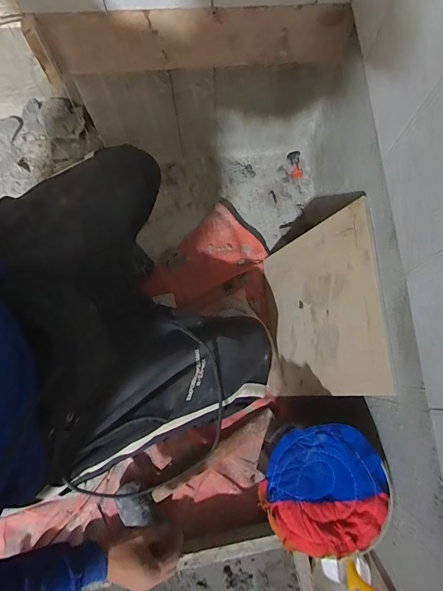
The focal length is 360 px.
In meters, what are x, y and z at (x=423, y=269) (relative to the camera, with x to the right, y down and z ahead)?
(0.211, -0.027, 0.375)

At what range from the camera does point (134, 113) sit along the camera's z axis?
0.713 m

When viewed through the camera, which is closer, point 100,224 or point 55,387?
point 55,387

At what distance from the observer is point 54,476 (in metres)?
0.461

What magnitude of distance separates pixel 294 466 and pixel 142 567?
0.238 meters

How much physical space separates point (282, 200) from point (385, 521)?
64.7cm

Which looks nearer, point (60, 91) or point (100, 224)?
point (100, 224)

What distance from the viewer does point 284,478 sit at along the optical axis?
1.688 ft

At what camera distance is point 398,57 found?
1.341ft

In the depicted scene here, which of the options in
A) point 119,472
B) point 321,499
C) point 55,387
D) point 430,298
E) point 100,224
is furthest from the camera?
point 119,472

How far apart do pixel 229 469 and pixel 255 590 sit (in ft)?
0.616

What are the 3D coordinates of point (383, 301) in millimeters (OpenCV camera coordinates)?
(230, 8, 510)

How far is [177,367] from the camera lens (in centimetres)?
54.3

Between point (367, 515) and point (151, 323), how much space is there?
40.5cm

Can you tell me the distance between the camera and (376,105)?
0.454 meters

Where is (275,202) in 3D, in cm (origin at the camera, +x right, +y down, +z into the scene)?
(12.8, -21.9, 84.8)

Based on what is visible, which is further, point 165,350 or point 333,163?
point 333,163

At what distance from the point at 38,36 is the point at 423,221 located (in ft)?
1.922

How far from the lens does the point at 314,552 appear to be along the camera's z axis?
479 mm

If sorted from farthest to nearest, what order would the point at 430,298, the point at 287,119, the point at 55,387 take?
the point at 287,119
the point at 55,387
the point at 430,298

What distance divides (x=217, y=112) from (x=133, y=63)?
0.199m

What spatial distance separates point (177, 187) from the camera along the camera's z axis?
87.3 centimetres

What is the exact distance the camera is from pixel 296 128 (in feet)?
2.661
